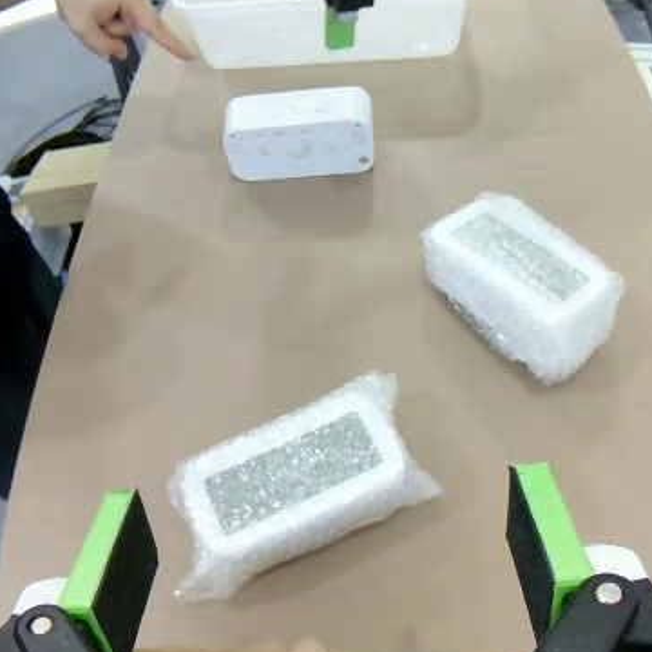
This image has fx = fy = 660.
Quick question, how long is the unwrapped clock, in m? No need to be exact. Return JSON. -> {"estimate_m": 0.13}
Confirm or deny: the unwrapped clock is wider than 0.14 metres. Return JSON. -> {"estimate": false}
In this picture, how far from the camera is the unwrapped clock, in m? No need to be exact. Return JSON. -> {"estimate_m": 0.57}
